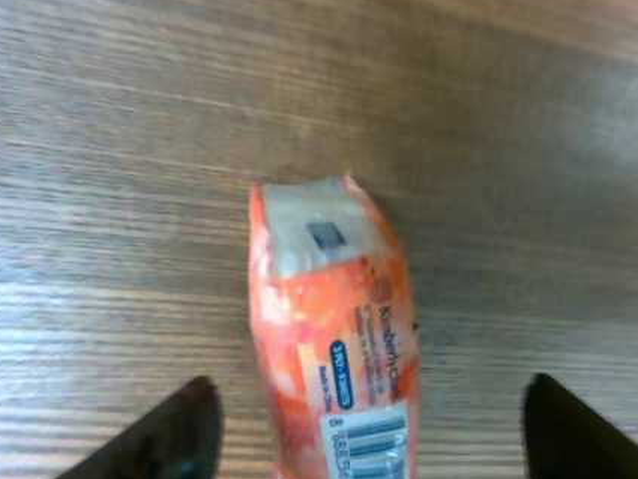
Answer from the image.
Please report the distance between the lens and the point at column 479, row 107. Measure in inches.
About 4.8 inches.
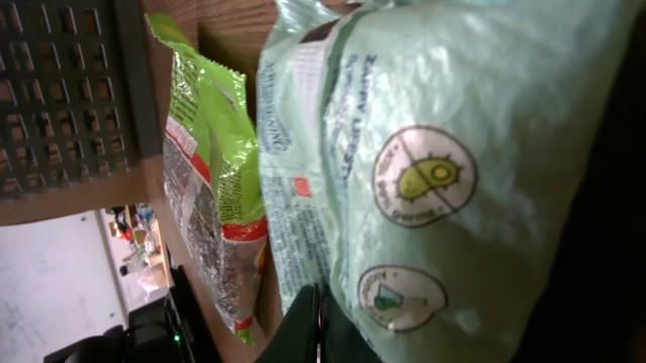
Please report the distance between the lens and the point at column 189, row 262. Measure in inches.
About 17.6 inches.
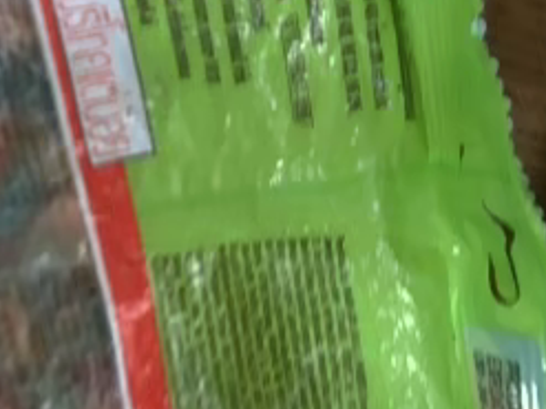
Please report the distance between the lens and the point at column 253, row 85. Measure in inches.
About 4.7 inches.
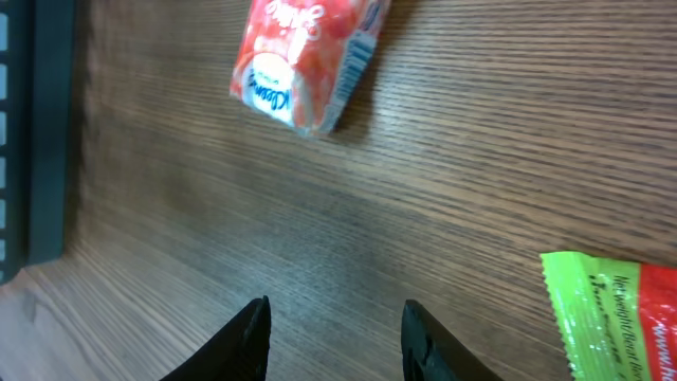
Please report the distance between the lens and the point at column 394, row 91. Measure in inches.
About 5.8 inches.
